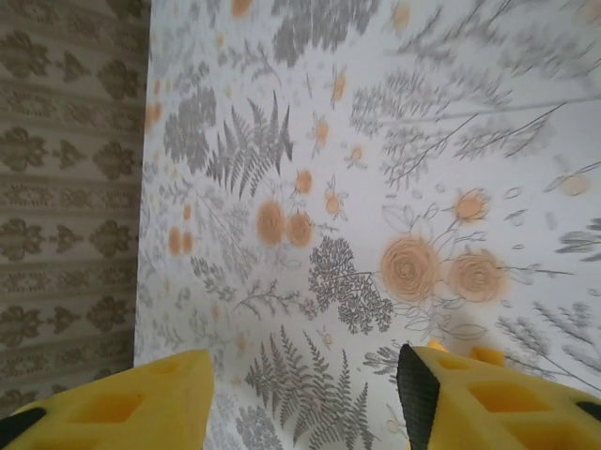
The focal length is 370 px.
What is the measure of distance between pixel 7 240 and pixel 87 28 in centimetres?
36.5

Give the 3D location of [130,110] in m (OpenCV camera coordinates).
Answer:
(-0.311, -0.207, 0.656)

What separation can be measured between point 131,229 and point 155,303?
0.199 m

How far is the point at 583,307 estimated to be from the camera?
16.3 cm

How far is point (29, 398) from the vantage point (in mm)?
610

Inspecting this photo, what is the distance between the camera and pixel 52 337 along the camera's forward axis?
61.8cm

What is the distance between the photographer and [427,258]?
0.724 feet

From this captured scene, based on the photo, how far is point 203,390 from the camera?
0.085 meters

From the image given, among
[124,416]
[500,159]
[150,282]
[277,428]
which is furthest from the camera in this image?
[150,282]

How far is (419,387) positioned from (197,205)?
15.88 inches

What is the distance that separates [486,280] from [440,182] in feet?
0.200

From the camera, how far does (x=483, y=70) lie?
0.196m

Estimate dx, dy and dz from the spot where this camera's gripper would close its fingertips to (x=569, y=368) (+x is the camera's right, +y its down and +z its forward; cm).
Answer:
(12.1, 3.1, 7.4)

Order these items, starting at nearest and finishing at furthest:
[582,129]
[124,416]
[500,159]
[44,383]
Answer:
[124,416] → [582,129] → [500,159] → [44,383]

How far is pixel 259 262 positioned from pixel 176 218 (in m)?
0.201

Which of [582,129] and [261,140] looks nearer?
[582,129]

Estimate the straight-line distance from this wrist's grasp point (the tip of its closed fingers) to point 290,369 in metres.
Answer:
0.239

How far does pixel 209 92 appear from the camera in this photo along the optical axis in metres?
0.425

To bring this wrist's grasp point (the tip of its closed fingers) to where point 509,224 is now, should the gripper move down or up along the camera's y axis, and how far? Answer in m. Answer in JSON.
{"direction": "up", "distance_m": 0.036}

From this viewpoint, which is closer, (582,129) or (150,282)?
(582,129)

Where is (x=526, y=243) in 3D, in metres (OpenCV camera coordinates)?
(0.111, 0.009, 0.181)

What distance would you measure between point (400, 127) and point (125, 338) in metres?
0.681

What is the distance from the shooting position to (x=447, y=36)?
0.694ft

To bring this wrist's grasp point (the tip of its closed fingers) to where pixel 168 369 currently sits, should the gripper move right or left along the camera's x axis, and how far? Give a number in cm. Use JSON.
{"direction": "left", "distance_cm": 3.0}

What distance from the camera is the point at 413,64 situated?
8.96 inches

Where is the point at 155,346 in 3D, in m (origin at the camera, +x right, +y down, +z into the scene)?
(-0.223, 0.184, 0.550)

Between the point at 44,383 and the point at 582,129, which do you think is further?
the point at 44,383
